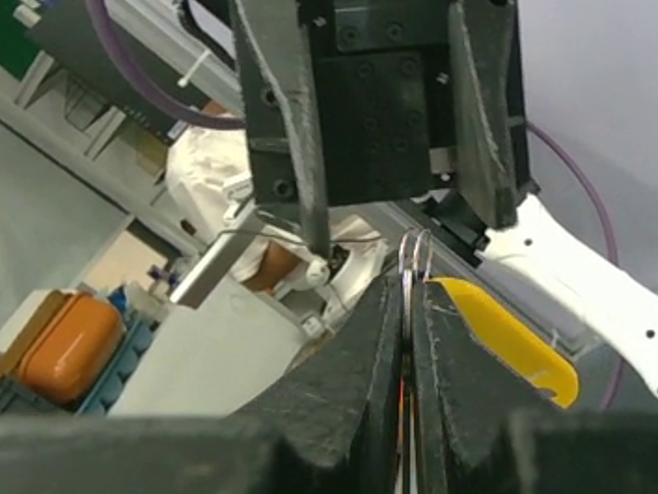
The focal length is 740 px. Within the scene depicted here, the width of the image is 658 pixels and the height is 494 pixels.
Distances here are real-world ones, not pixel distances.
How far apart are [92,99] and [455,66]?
2.950 m

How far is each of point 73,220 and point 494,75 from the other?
308.1 cm

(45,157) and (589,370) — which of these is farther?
(45,157)

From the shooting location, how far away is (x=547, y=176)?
744 mm

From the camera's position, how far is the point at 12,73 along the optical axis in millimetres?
2870

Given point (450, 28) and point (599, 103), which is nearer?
point (450, 28)

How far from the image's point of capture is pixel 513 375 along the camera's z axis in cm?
9.3

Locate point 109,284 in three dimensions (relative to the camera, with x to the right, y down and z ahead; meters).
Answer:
(-0.856, 0.142, 3.035)

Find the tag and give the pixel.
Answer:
[511,342]

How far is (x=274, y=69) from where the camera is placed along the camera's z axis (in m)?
0.202

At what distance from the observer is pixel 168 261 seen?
3244 millimetres

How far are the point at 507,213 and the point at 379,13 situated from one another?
0.092m

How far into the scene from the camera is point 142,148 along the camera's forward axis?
3.065 metres

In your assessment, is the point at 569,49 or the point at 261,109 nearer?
the point at 261,109

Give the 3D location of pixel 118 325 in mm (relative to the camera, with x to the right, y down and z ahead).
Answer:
(-703, 261, 2610)

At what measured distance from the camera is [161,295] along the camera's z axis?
3.082 m

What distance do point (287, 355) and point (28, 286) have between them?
994 mm

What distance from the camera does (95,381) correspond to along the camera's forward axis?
8.275 feet
